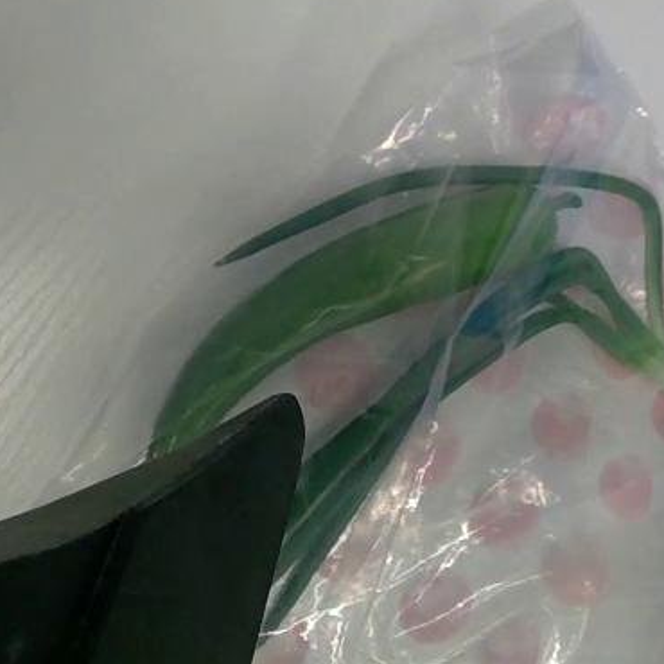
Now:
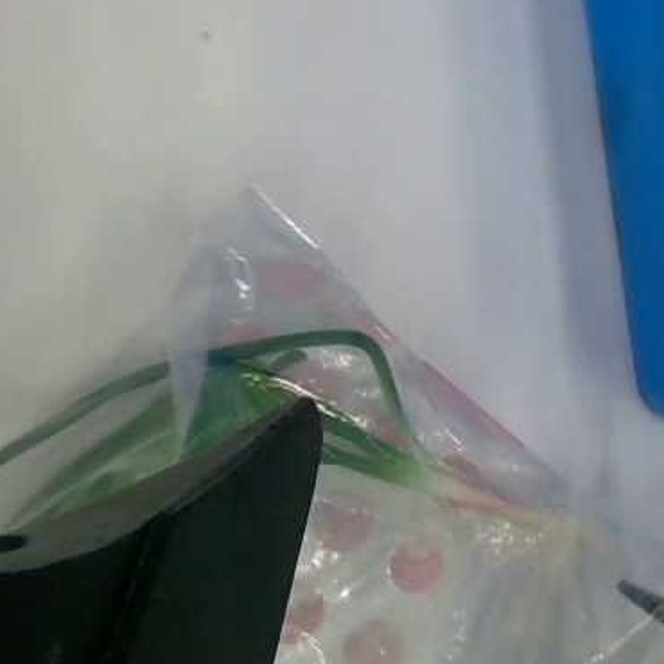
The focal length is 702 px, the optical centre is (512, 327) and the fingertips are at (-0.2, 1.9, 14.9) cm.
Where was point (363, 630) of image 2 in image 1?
[563, 546]
